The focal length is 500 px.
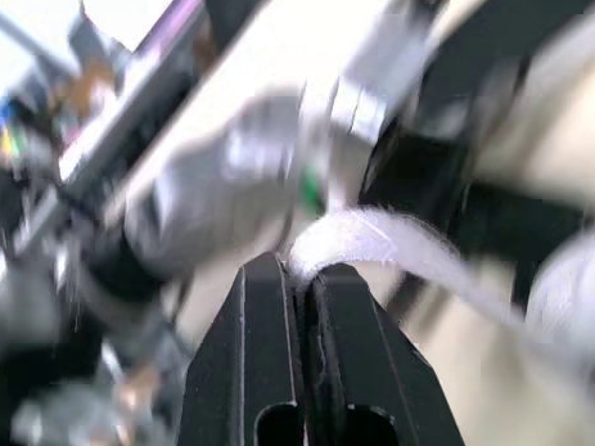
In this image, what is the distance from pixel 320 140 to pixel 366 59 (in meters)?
0.032

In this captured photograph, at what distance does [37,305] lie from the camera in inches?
11.18

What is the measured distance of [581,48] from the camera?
0.257m

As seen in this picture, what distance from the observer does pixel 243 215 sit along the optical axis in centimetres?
26.2

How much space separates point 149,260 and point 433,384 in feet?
0.733

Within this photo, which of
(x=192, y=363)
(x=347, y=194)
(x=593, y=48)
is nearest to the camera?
(x=192, y=363)

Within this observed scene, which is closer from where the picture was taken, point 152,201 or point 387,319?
point 387,319

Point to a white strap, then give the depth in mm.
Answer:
(383, 238), 87 mm

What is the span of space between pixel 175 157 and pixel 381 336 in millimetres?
222

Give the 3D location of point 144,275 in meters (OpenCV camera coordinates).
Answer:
(-0.086, 0.029, 0.273)

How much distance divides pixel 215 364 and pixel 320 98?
0.108 m

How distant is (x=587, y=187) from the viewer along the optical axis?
0.217 metres

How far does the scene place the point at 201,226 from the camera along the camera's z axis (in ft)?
0.850

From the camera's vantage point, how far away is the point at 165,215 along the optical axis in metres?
0.256

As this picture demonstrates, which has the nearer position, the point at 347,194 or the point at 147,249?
the point at 347,194

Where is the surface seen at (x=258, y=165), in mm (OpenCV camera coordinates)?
(-19, -28, 246)

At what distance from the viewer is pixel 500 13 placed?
0.939 feet

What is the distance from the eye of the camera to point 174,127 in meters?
0.679
